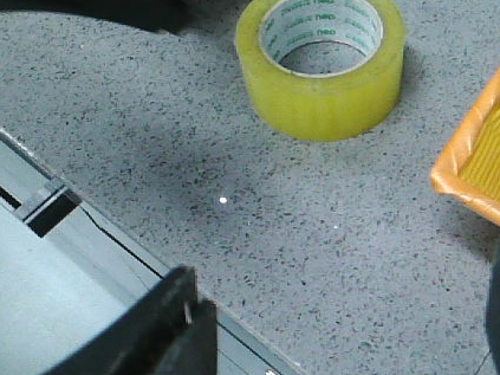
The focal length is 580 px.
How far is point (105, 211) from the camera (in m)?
0.362
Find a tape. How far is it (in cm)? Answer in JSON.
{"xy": [309, 10], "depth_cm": 41.4}
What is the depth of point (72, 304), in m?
1.206
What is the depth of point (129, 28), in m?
0.453
